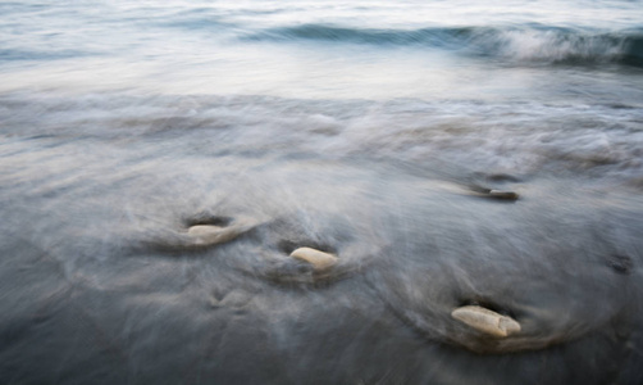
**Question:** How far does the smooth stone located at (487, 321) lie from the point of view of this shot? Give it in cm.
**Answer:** 110.1

